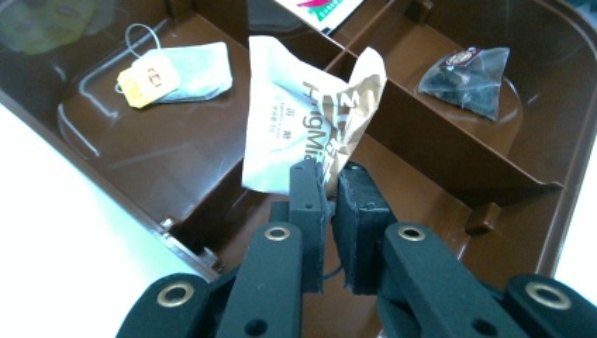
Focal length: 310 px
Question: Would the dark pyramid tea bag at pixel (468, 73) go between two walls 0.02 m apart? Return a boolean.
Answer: False

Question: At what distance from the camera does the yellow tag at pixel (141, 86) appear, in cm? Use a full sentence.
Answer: The distance between the lens and the yellow tag at pixel (141, 86) is 18 cm.

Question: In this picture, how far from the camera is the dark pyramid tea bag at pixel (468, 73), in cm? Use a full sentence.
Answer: The dark pyramid tea bag at pixel (468, 73) appears at a camera distance of 20 cm.

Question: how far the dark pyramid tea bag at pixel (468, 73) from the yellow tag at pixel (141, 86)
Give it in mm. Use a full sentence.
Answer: Measured in 3D, the distance from the dark pyramid tea bag at pixel (468, 73) to the yellow tag at pixel (141, 86) is 208 mm.

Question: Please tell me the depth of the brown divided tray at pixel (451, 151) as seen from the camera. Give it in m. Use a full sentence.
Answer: The brown divided tray at pixel (451, 151) is at a depth of 0.17 m.

